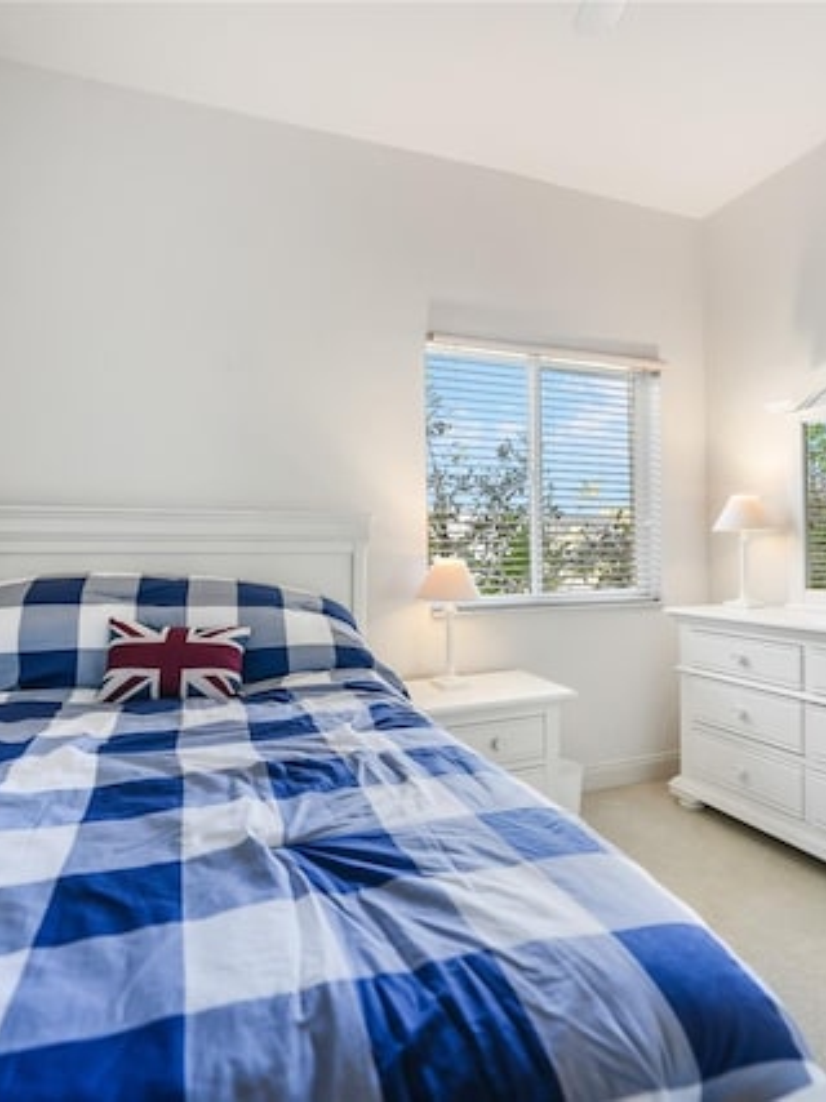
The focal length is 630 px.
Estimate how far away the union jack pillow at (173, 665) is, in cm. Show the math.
Edge pixels: (105, 659), (243, 667)
Actual size ~ 35.8 cm
Size in the image = sqrt((243 - 105)**2 + (667 - 659)**2) = 138 px
Distance from the camera = focal length * actual size / size in the image = 630 * 35.8 / 138 = 163.4 cm
